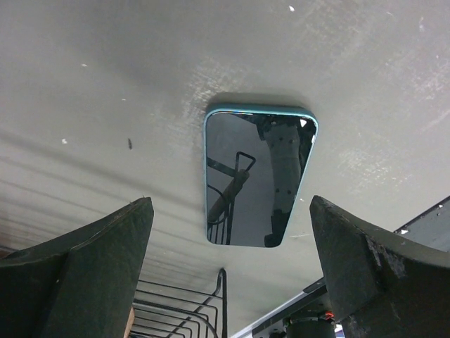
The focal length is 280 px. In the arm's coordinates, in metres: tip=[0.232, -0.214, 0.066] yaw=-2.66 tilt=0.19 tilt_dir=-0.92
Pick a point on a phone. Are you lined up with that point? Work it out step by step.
Phone: at (258, 146)
Where the gripper would land: (233, 152)
Offset right in the picture ~ 0.017 m
Offset up in the picture ~ 0.005 m
Picture right, in the arm's axes = (cos(yaw), sin(yaw)) = (cos(-2.66), sin(-2.66)) = (-0.886, -0.463)
Picture up, in the arm's axes = (-sin(yaw), cos(yaw)) = (0.463, -0.886)
Move = offset right * picture right + offset up * picture up = 0.017 * (-0.886, -0.463) + 0.005 * (0.463, -0.886) = (-0.013, -0.012) m
Goal = tip + move = (0.232, -0.214) + (-0.013, -0.012) = (0.219, -0.226) m
Distance to move = sqrt((-0.013)**2 + (-0.012)**2) = 0.018 m
Lined up (within 0.02 m)? 0.018 < 0.02, so yes
